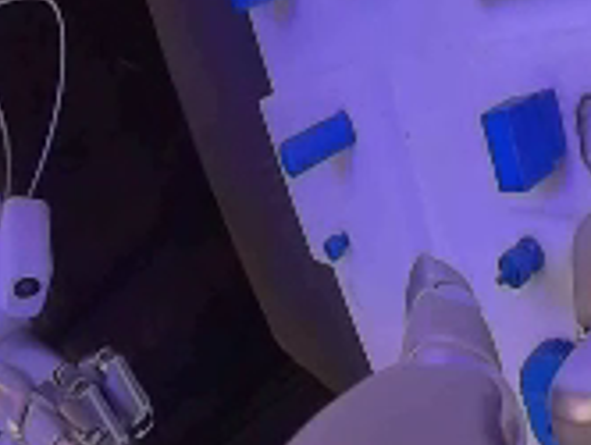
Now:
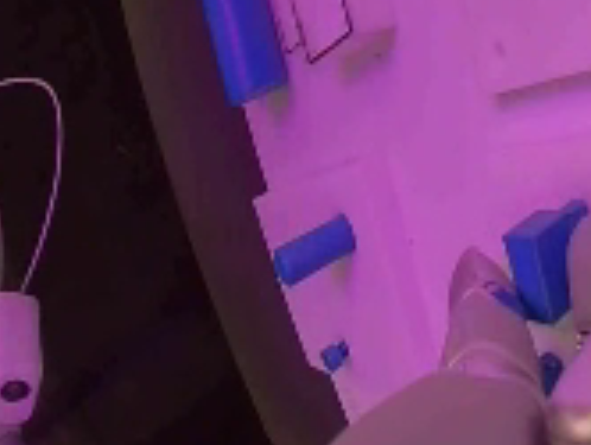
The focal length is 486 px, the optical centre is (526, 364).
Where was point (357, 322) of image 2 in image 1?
[358, 212]
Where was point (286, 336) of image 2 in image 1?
[290, 229]
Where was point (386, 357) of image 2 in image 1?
[384, 248]
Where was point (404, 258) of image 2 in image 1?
[398, 147]
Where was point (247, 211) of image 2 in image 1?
[252, 110]
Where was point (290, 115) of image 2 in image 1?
[293, 18]
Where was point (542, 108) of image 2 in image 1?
[519, 8]
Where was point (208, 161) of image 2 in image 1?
[214, 66]
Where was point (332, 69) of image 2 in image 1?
out of view
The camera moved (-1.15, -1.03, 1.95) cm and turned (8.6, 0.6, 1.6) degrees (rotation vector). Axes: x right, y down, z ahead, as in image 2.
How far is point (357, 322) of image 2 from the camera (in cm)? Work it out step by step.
In image 1: (358, 212)
Lens distortion: too large to triangulate
Estimated depth ≈ 25.6 cm
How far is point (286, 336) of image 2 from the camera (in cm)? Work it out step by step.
In image 1: (290, 229)
Lens distortion: too large to triangulate
Estimated depth ≈ 39.2 cm
